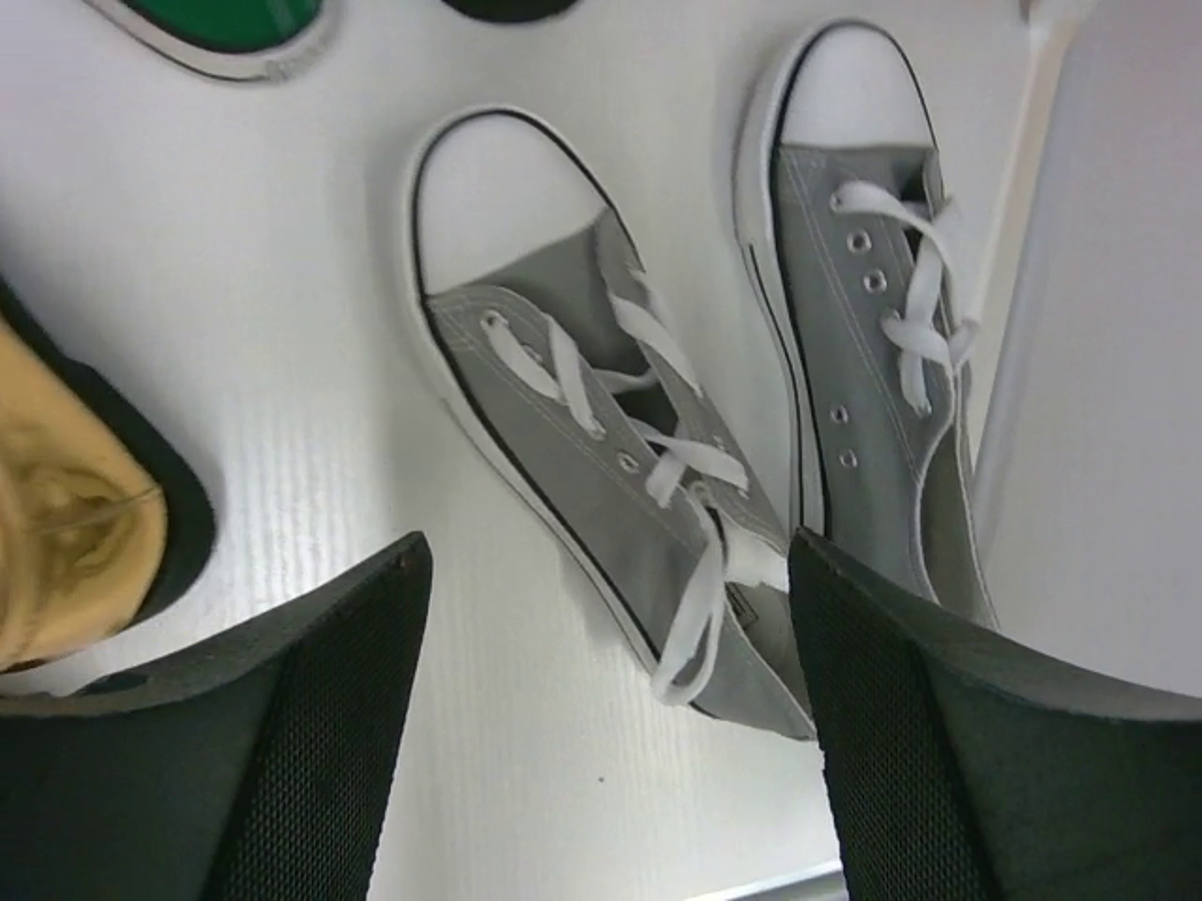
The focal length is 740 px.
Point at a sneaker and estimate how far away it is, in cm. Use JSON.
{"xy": [549, 348], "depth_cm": 24.1}
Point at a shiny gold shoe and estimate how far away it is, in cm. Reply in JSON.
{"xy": [106, 517], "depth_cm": 20.3}
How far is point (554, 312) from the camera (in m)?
0.244
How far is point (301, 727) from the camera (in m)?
0.089
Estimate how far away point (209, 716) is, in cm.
6.9
